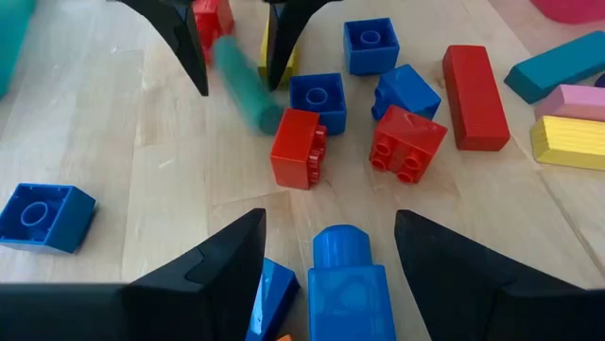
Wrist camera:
Would light from a torch held at the larger blue block at (570, 62) have to travel left or right across the picture to reach the blue brick at (404, 91)?
left

Which of the blue brick at (404, 91) or the larger blue block at (570, 62) could be slid left, as the camera sees it, without getting any closer to the other?
the blue brick

